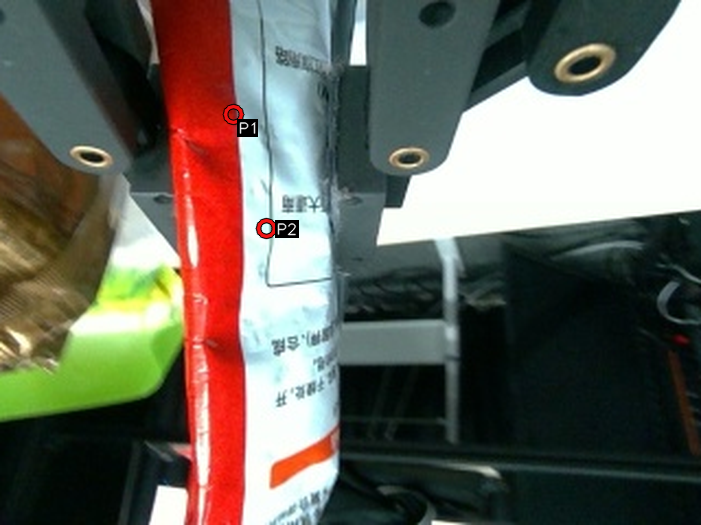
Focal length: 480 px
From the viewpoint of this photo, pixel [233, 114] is 7.4cm away.
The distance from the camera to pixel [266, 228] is 7.7cm.
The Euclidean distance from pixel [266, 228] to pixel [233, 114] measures 1.9cm.
